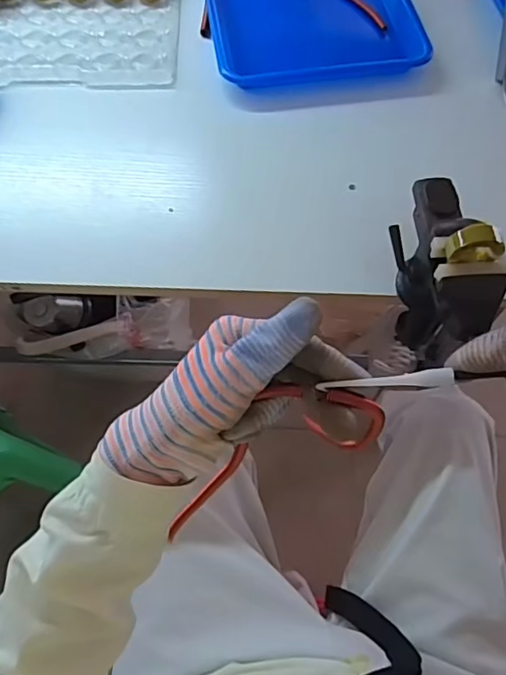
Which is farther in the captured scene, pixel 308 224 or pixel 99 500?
pixel 308 224

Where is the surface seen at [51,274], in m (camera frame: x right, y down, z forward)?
(-0.197, -0.063, 0.525)

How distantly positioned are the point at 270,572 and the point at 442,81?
58.0 cm

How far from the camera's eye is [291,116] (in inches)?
23.73

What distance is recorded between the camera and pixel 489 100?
59.9 cm

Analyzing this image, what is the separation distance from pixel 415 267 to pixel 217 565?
362 millimetres

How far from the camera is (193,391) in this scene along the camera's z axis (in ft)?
0.93

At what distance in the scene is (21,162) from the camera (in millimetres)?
557

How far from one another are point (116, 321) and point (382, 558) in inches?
23.10

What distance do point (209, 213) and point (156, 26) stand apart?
0.29 meters

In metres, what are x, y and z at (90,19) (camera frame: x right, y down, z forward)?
(-0.202, -0.396, 0.649)

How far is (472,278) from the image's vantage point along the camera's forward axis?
39.7cm

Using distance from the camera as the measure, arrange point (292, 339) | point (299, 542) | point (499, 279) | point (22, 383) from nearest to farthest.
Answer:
1. point (292, 339)
2. point (499, 279)
3. point (299, 542)
4. point (22, 383)

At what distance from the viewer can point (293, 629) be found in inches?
20.94

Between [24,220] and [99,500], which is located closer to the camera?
[99,500]

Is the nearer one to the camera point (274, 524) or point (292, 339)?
point (292, 339)

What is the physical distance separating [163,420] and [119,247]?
0.29 m

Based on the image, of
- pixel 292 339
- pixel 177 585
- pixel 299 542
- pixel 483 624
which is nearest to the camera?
pixel 292 339

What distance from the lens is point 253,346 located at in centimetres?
28.1

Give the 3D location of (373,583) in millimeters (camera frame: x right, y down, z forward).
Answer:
(120, 244, 547)

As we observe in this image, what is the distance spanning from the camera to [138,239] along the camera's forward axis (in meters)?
0.53

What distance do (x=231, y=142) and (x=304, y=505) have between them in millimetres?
725

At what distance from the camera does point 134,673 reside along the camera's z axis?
1.801 ft
